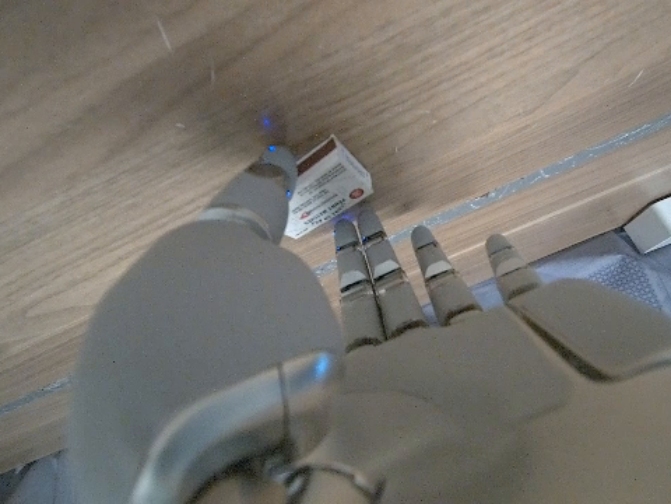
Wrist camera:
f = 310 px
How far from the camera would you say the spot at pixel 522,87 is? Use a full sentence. The spot at pixel 522,87 appears at a camera distance of 5.5 inches.
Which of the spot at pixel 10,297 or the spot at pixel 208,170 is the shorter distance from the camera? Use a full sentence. Between the spot at pixel 10,297 and the spot at pixel 208,170, the one that comes first in depth is the spot at pixel 208,170.
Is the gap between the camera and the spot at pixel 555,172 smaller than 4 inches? no
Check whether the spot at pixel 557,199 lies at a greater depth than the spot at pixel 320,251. yes
